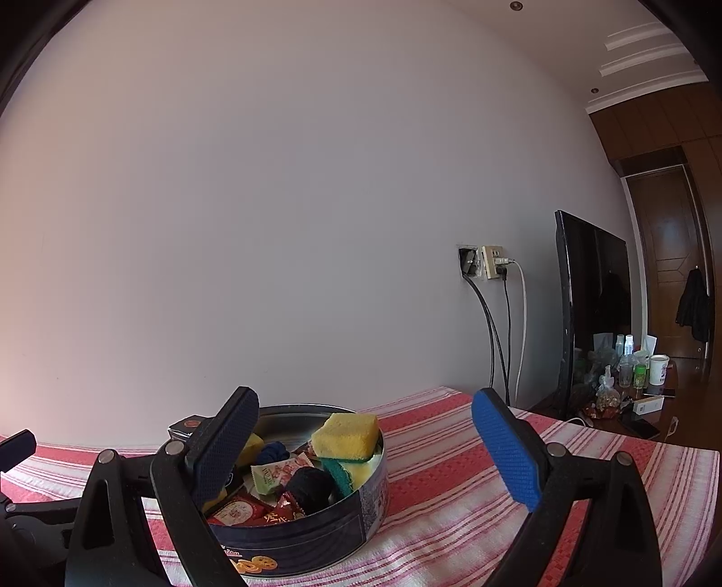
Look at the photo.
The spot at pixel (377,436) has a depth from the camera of 9.7 inches.
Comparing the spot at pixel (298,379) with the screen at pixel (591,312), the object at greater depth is the screen at pixel (591,312).
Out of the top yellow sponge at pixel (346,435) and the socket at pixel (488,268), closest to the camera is the top yellow sponge.
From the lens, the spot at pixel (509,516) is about 6.8 inches away.
